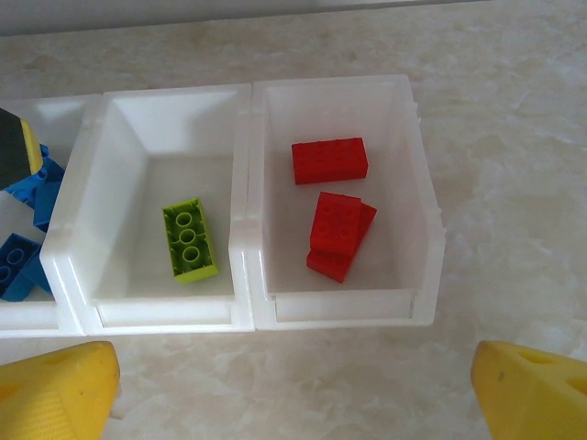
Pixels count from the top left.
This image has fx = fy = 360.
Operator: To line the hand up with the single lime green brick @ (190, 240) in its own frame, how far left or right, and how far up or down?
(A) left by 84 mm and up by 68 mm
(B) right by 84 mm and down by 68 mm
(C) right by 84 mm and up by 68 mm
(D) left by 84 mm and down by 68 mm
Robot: D
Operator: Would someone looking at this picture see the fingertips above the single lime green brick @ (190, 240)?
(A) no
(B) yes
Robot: A
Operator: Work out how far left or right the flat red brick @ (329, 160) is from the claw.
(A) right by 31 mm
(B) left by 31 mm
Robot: A
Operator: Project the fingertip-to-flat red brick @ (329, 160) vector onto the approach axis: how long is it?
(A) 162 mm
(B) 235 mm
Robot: B
